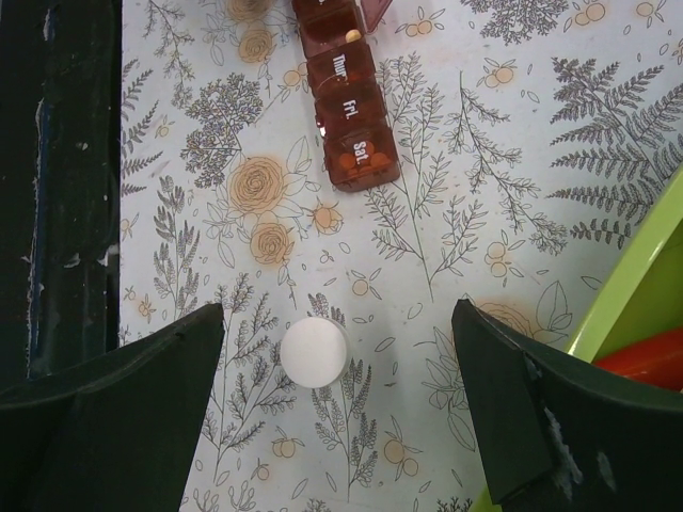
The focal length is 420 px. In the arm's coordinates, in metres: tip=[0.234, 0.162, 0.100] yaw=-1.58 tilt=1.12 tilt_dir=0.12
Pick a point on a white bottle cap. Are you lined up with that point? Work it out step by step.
White bottle cap: at (314, 349)
Going straight down, the gripper lands at: (379, 330)
Error right in the image ≈ -0.034 m
Error up in the image ≈ -0.011 m
Image right, in the arm's axes = (cos(yaw), sin(yaw)) = (cos(-1.58), sin(-1.58)) = (-0.009, -1.000)
Image up, in the arm's axes = (-sin(yaw), cos(yaw)) = (1.000, -0.009)
Move = error right × image right + error up × image up = -0.034 × (-0.009, -1.000) + (-0.011) × (1.000, -0.009) = (-0.011, 0.034) m
New position = tip + move = (0.234, 0.162) + (-0.011, 0.034) = (0.223, 0.196) m
Length of the move = √((-0.011)² + 0.034²) = 0.036 m
Lined up (within 0.02 m)? 0.036 ≥ 0.02, so no
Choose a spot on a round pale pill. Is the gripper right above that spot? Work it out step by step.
Round pale pill: at (354, 34)
Going straight down, the gripper lands at: (379, 330)
Error right in the image ≈ -0.008 m
Error up in the image ≈ 0.174 m
Image right, in the arm's axes = (cos(yaw), sin(yaw)) = (cos(-1.58), sin(-1.58)) = (-0.009, -1.000)
Image up, in the arm's axes = (-sin(yaw), cos(yaw)) = (1.000, -0.009)
Move = error right × image right + error up × image up = -0.008 × (-0.009, -1.000) + 0.174 × (1.000, -0.009) = (0.174, 0.006) m
New position = tip + move = (0.234, 0.162) + (0.174, 0.006) = (0.408, 0.168) m
Length of the move = √(0.174² + 0.006²) = 0.174 m
Lined up (within 0.02 m)? 0.174 ≥ 0.02, so no
